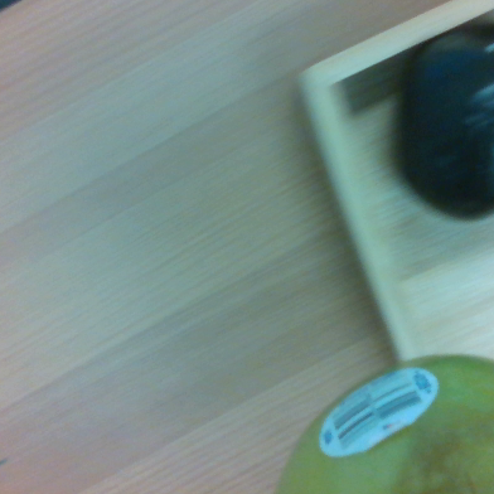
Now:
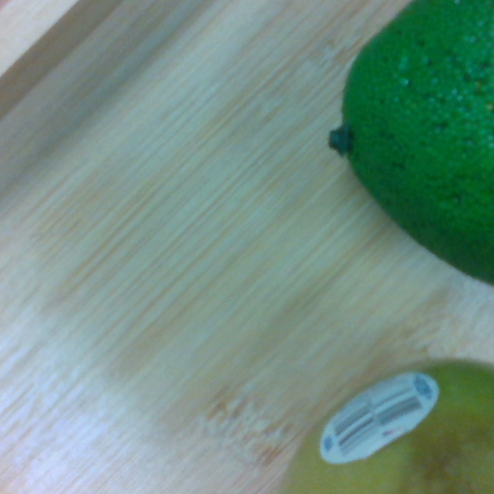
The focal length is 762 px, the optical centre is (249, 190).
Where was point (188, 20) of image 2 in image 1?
out of view
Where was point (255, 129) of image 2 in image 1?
out of view
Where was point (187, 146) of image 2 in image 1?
out of view
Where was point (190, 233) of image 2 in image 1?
out of view
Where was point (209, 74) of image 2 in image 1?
out of view
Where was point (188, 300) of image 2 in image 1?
out of view
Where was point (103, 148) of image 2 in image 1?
out of view
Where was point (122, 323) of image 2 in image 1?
out of view
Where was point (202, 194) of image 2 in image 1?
out of view
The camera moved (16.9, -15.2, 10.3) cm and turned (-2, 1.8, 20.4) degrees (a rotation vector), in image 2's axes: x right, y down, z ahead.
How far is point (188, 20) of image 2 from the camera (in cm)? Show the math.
Match in image 1: out of view, so can't triangulate
Depth by eye ≈ 14.7 cm
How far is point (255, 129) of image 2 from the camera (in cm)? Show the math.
Match in image 1: out of view, so can't triangulate
Depth by eye ≈ 15.0 cm
